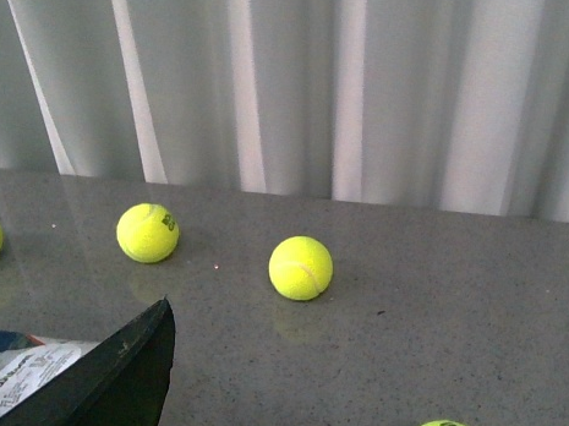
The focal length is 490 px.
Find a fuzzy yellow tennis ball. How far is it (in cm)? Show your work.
Location: (148, 231)
Opposite edges: (122, 250), (172, 216)
Apparent span = √((172 - 122)² + (250 - 216)²) = 60 px
Actual span ≈ 6.7 cm
Depth = focal length · actual span / apparent span = 490 · 6.7 / 60 = 54.7 cm
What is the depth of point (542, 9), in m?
0.553
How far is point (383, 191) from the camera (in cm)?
71.6
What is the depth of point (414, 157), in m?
0.693
